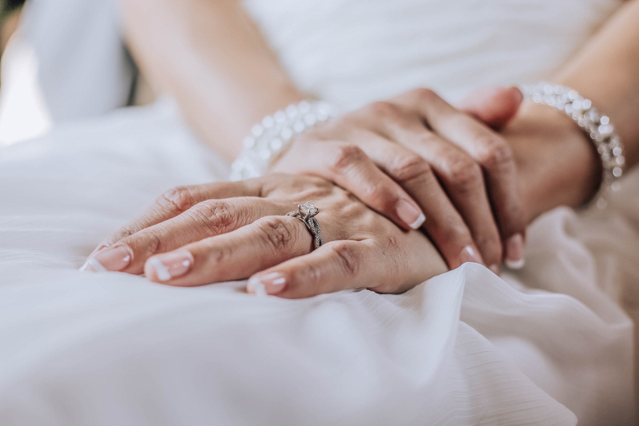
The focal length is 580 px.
From the lens, the pearl bracelet @ x=591, y=127 is about 26.7 centimetres away.
From where the picture was taken, the engagement ring @ x=309, y=220 is about 18.3 centimetres away.
